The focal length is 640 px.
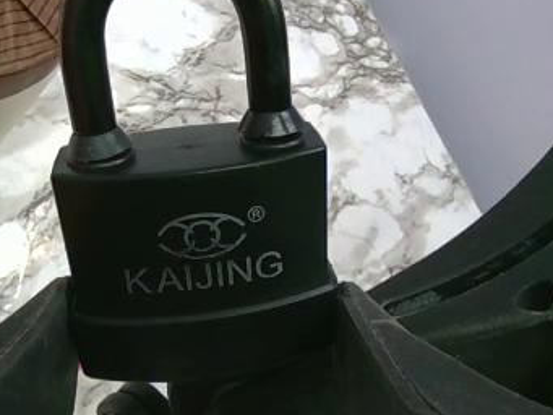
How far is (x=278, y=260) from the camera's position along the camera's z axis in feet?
0.408

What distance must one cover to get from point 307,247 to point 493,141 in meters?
0.555

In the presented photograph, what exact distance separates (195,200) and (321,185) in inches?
0.98

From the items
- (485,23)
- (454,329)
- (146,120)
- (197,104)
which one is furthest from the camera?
(485,23)

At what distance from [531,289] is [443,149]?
0.497 meters

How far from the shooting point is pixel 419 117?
2.027 ft

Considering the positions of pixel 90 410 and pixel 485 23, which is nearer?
pixel 90 410

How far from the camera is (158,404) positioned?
16.1 centimetres

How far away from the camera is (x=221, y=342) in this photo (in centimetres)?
12.7

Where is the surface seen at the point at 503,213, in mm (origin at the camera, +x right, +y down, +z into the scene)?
(58, 2, 167)

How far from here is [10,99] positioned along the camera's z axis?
275 mm

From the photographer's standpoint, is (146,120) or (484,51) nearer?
(146,120)

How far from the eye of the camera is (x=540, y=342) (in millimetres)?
149

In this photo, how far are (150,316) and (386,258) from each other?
1.371 ft

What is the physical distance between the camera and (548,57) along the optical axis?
575mm

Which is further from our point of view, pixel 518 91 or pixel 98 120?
pixel 518 91

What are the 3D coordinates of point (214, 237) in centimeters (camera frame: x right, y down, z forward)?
(-1.2, 0.6, 11.8)

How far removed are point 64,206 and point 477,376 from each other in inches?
2.99

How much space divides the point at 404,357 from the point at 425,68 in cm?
58.6

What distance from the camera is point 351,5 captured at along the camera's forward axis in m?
0.605

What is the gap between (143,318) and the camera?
0.124 metres

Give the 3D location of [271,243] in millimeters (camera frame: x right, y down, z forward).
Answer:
(-1, 7, 122)

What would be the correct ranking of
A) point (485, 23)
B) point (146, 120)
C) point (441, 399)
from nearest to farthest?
1. point (441, 399)
2. point (146, 120)
3. point (485, 23)
